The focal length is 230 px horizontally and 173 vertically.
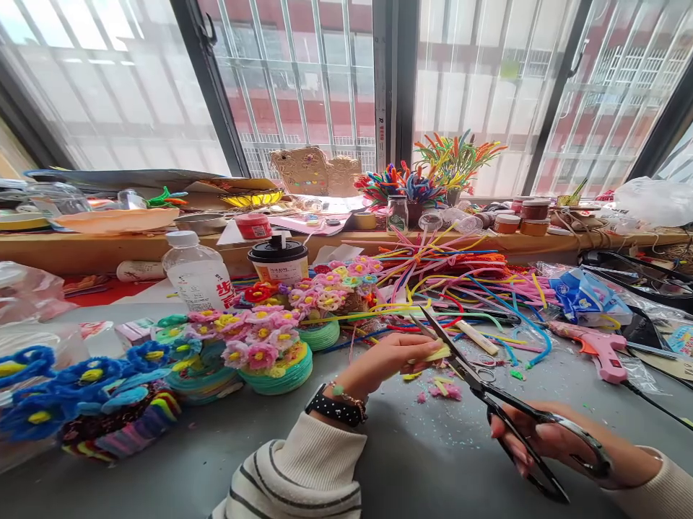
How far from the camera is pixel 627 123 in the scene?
779 millimetres

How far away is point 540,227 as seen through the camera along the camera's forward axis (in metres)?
0.484

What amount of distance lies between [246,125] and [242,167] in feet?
0.724

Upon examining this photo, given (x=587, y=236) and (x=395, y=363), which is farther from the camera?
(x=587, y=236)

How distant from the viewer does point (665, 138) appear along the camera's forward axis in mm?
722

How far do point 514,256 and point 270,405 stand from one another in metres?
0.605

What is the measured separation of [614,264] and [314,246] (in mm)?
877

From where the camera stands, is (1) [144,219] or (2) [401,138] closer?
(1) [144,219]

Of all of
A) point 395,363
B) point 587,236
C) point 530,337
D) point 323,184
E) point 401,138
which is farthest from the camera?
point 323,184

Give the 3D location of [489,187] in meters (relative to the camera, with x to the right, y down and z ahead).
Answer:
(0.722, -0.495, 1.012)

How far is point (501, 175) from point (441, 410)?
4.135 feet

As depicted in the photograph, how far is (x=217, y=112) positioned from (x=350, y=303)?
1163mm

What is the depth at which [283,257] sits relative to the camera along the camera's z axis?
401mm

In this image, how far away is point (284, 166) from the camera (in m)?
1.121

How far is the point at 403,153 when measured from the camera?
0.962 meters

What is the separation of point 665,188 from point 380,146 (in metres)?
1.034

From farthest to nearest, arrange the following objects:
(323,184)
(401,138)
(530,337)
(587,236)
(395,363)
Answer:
(323,184) > (401,138) > (587,236) > (530,337) > (395,363)

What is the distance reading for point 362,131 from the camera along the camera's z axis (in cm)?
101.0

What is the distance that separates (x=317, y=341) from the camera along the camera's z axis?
35.7cm

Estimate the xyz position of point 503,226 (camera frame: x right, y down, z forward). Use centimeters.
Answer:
(41.9, -11.9, 52.9)

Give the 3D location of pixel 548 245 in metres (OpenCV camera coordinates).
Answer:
(0.529, -0.048, 0.491)

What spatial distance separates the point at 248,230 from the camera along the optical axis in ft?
1.736
